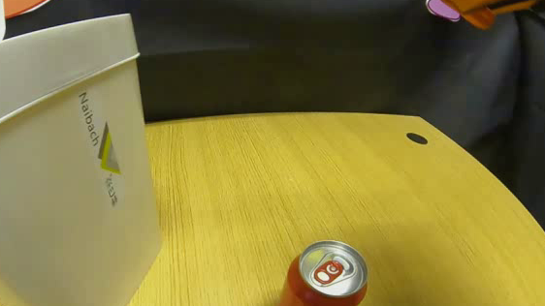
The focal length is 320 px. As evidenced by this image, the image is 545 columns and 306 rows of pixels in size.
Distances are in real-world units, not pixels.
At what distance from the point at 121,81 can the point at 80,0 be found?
14.43 inches

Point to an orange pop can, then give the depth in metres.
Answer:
(317, 295), 0.181 metres

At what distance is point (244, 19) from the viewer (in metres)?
0.512

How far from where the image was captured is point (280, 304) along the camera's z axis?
0.216 m

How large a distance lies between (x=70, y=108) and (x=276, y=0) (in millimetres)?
477

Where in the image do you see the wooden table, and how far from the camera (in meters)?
(342, 180), 0.482 meters

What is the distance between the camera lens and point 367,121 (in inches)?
27.36

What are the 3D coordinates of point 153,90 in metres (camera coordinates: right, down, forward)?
(-0.208, -0.140, 0.537)

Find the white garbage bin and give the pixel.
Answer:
(32, 208)

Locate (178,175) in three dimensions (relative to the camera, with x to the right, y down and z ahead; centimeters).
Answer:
(-14.3, 3.8, 45.9)

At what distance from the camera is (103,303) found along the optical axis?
20.4 centimetres

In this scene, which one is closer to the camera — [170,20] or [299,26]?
[170,20]

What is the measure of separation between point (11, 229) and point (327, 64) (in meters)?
0.617

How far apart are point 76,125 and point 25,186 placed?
5.3 cm

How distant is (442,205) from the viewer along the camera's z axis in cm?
44.9

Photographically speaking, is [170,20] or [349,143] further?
[349,143]

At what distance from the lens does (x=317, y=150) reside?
559mm

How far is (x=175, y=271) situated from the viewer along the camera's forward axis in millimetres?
295

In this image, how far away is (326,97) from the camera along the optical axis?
67.4 cm
